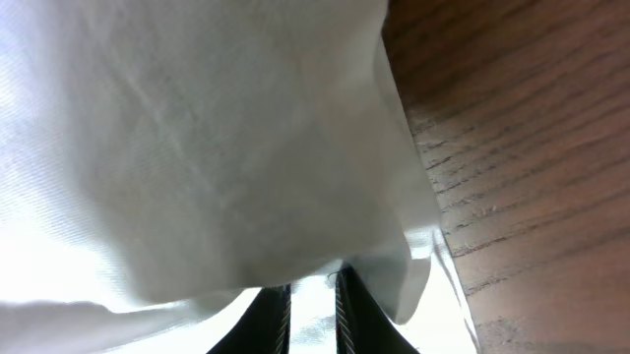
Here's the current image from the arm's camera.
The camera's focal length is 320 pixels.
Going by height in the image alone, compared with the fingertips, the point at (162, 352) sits lower.
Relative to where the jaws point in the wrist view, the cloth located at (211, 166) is 4.2 centimeters up.
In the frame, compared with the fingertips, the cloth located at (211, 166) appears higher.
